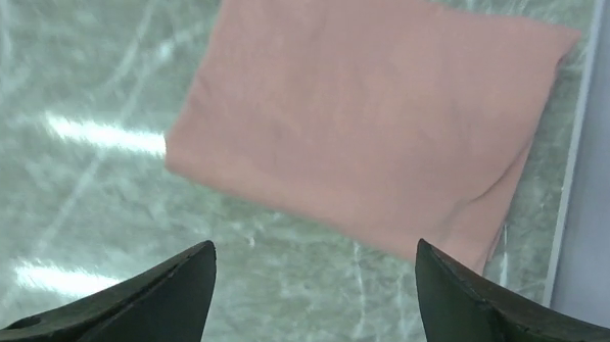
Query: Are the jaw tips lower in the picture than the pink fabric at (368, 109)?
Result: Yes.
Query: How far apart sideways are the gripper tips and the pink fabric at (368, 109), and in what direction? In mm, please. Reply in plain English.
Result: Seen from the wrist camera, the pink fabric is offset from the fingertips by 36 millimeters to the right.
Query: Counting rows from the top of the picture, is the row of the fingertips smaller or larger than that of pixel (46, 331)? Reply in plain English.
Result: The row number is smaller for the fingertips.
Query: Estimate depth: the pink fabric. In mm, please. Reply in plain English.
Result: The depth of the pink fabric is 324 millimeters.
